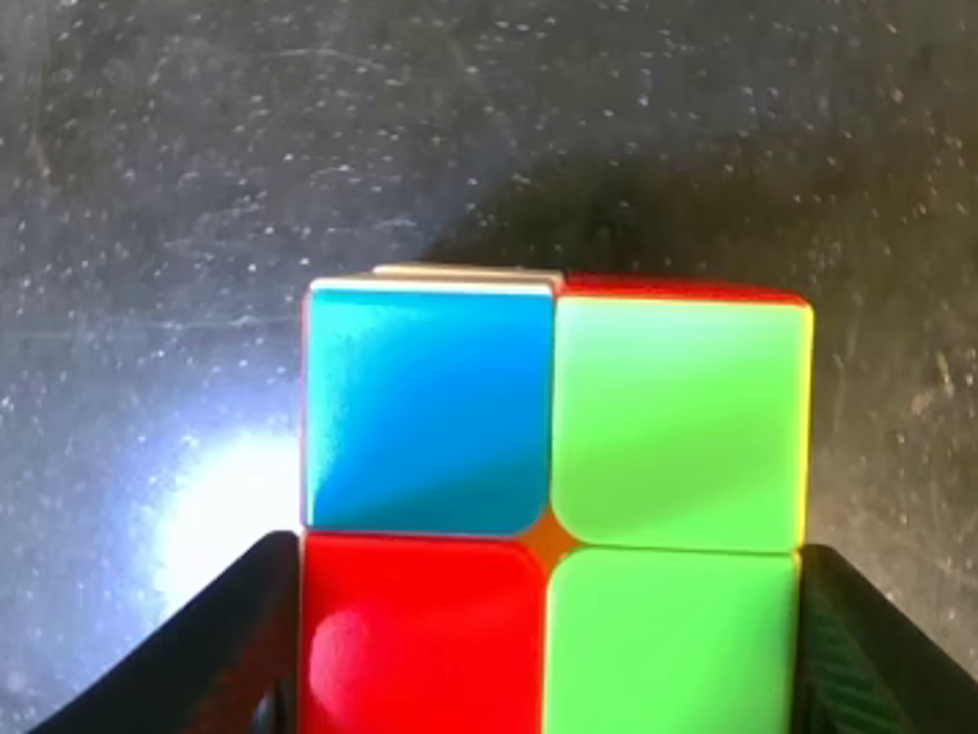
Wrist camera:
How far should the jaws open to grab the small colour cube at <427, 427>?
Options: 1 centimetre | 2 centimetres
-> 2 centimetres
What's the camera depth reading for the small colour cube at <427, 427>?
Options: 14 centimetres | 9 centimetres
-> 9 centimetres
